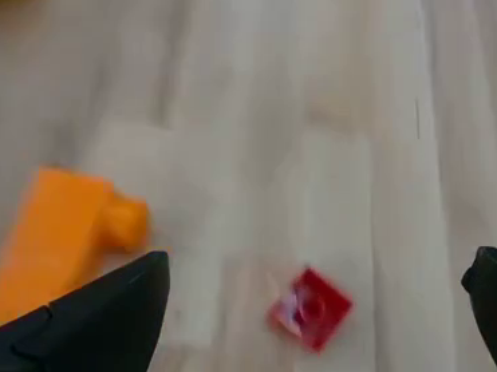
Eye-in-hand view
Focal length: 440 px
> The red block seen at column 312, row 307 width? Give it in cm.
about 3.1 cm
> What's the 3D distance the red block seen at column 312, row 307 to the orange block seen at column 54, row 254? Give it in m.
about 0.128 m
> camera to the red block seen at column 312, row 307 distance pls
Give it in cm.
about 22.1 cm
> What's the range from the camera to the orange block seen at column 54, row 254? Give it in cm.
about 20.4 cm
